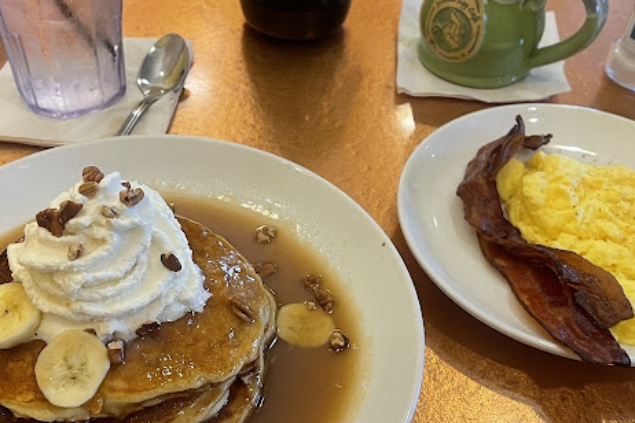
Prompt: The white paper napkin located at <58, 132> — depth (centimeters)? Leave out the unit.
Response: 62.2

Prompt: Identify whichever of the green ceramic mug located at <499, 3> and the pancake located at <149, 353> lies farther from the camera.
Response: green ceramic mug

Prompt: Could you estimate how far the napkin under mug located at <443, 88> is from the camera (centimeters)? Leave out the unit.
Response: 67.3

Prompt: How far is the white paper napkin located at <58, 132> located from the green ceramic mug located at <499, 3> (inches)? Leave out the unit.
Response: 10.3

